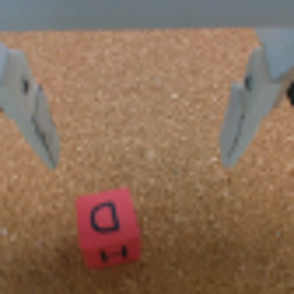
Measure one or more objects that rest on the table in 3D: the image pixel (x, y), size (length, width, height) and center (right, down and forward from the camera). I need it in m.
- red letter cube: [106, 222], [0.035, 0.035, 0.036], [-0.024, 0.053, 0.234] m

